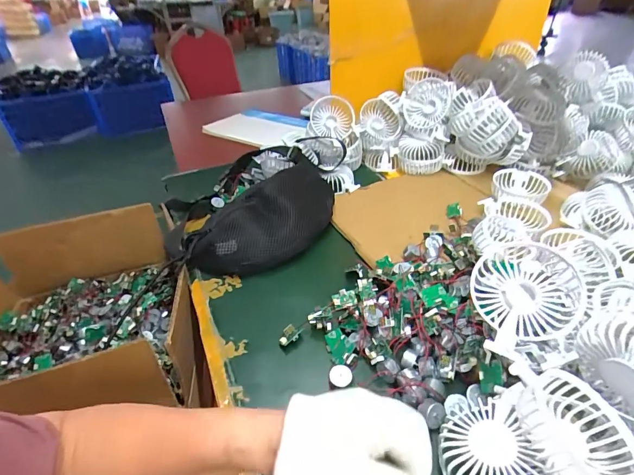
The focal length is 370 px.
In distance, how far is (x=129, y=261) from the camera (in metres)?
0.716

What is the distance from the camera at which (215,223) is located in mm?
542

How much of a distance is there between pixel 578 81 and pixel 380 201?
42.9 cm

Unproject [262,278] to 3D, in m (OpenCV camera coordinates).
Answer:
(-0.077, 0.059, 0.520)

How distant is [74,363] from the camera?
39.8 centimetres

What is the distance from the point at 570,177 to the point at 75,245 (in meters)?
0.937

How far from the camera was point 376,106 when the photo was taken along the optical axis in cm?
76.7

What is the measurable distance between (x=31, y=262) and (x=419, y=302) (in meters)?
0.699

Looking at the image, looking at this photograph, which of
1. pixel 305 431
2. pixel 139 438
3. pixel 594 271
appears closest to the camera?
pixel 305 431

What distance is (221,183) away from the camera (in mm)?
704

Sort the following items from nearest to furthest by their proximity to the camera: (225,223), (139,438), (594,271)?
(139,438), (594,271), (225,223)

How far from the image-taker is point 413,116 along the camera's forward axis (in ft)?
2.425

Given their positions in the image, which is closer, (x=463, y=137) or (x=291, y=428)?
(x=291, y=428)

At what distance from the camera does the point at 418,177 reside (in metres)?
0.742

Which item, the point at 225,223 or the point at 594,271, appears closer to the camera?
the point at 594,271

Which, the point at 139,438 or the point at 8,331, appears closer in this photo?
the point at 139,438

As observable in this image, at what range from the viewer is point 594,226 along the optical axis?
1.836ft

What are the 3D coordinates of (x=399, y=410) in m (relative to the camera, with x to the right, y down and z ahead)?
(0.058, 0.121, 0.258)

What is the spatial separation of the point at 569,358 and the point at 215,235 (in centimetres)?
44.6

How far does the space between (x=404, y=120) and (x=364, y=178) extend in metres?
0.142

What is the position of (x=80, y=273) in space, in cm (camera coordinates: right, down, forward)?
(-45.3, 6.8, 70.4)

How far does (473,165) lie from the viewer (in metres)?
0.729

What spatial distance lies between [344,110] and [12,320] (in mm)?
718
